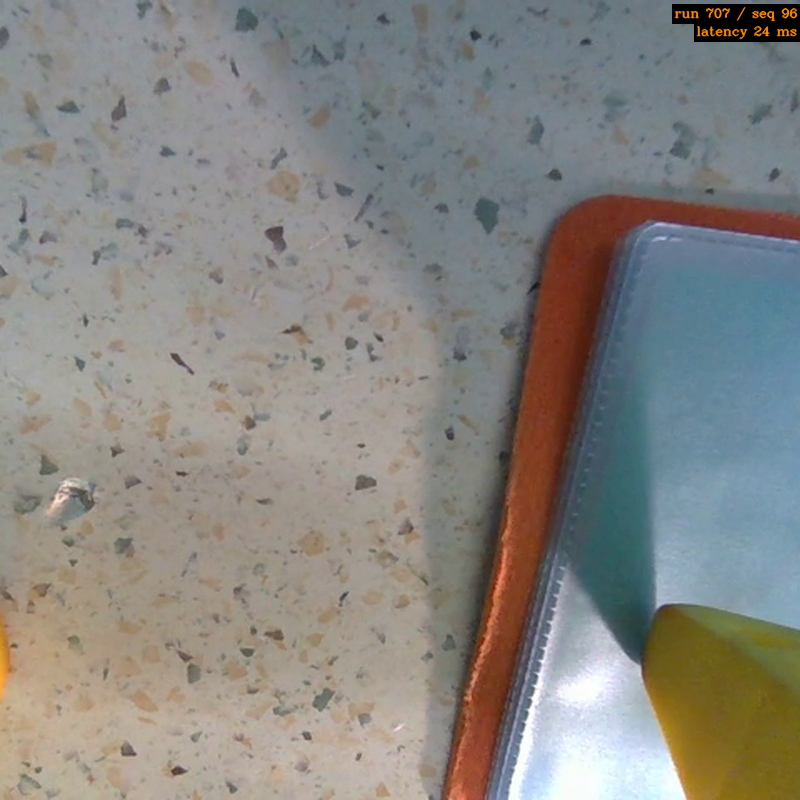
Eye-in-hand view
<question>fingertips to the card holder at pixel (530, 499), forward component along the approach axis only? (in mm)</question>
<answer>9</answer>
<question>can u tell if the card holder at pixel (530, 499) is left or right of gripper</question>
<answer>right</answer>
